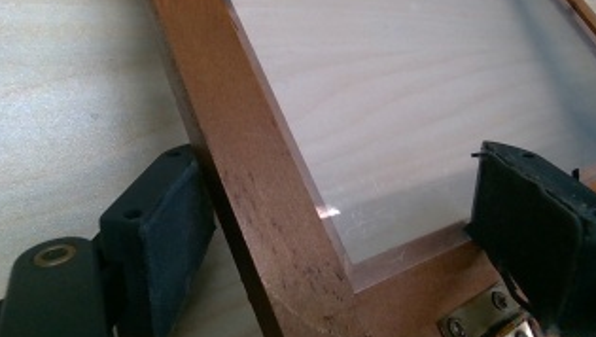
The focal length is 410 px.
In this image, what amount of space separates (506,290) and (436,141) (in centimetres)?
10.0

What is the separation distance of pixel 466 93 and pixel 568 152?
3.24 inches

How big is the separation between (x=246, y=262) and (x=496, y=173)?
0.05 metres

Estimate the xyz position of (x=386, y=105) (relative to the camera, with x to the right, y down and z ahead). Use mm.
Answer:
(36, -26, 165)

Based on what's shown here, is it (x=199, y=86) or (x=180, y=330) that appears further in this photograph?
(x=180, y=330)

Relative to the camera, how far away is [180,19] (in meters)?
0.09

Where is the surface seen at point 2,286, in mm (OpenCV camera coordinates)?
(-63, 25, 89)

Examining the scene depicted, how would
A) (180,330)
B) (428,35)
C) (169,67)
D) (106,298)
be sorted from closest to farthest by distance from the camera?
(106,298), (169,67), (180,330), (428,35)

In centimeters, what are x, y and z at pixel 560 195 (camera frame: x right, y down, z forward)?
(4.5, 0.5, 6.9)

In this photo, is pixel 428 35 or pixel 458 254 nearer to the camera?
pixel 458 254

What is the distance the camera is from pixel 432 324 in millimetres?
81

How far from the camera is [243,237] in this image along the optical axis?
0.216 feet

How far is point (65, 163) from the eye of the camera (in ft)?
0.34

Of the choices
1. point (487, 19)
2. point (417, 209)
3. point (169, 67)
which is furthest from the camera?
point (487, 19)

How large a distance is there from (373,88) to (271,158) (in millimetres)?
96

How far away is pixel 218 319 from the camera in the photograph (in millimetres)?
109

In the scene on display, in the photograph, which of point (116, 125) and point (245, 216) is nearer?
point (245, 216)

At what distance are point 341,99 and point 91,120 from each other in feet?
0.28

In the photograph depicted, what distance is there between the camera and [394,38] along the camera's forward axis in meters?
0.18

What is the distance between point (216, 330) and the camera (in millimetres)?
108

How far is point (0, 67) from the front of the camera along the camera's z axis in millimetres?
101

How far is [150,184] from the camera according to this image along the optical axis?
0.07 metres
